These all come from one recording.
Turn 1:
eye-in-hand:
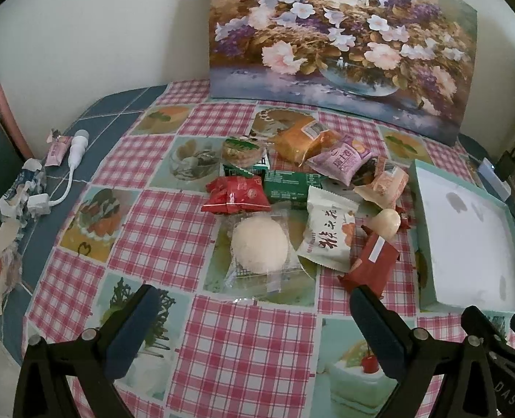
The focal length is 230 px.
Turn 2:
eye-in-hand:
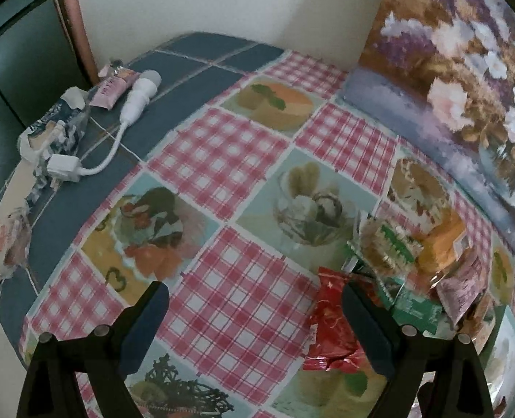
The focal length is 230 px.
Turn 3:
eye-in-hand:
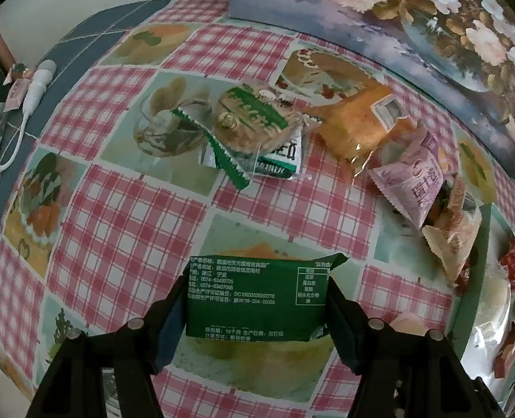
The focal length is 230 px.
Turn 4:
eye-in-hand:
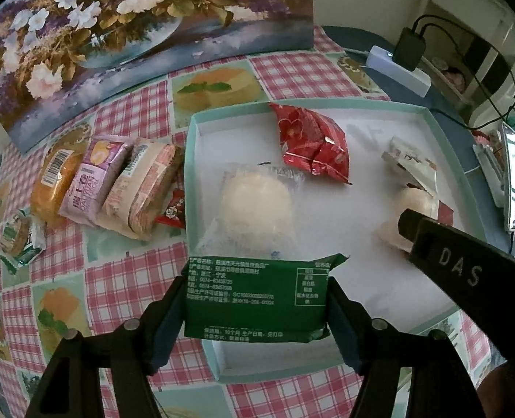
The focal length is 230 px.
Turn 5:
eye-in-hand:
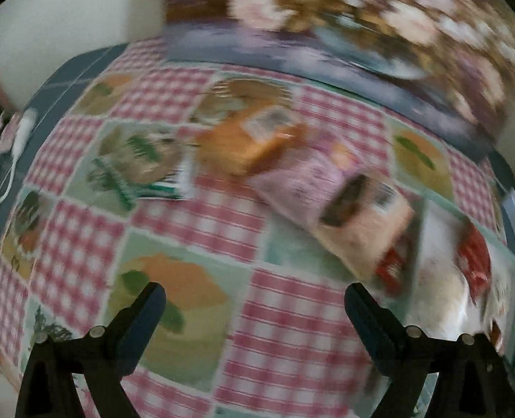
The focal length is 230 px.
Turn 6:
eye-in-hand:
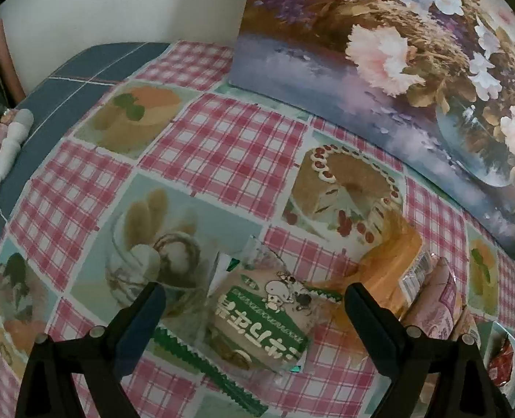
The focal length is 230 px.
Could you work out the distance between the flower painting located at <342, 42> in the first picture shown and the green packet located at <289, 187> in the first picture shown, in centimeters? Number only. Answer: 32.9
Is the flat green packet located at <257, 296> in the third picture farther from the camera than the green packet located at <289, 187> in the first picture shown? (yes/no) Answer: No
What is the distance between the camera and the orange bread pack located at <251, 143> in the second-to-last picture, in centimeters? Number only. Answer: 17.6
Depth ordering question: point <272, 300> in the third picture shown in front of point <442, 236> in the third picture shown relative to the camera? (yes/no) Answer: Yes
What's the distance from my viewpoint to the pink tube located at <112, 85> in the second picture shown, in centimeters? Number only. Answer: 26.9
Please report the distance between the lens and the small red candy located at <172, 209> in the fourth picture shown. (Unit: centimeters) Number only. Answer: 17.6
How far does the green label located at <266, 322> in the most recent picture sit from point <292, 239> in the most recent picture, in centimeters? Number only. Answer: 7.9
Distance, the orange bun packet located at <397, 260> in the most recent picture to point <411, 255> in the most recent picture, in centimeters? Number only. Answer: 1.4
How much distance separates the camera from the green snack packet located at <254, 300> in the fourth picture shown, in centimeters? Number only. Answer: 9.5
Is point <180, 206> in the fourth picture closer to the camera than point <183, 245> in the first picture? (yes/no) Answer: Yes
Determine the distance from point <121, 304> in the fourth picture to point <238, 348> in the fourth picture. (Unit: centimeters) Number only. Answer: 11.3
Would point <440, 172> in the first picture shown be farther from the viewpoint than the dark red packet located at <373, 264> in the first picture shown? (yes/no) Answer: Yes
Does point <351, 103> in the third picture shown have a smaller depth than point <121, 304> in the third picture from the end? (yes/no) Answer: Yes
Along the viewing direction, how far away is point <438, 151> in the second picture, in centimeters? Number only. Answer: 25.7
